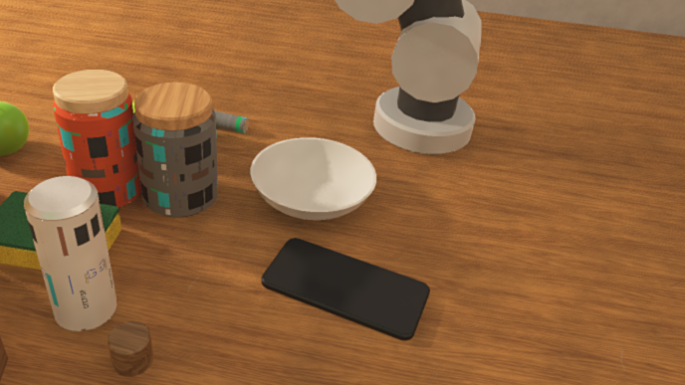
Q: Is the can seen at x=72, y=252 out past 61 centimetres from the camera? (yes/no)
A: no
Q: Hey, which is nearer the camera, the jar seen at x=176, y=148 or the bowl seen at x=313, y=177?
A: the jar
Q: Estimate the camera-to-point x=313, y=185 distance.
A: 70.4 centimetres
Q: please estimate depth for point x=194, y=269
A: 58.4 centimetres
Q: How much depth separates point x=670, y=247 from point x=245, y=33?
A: 36.0 centimetres
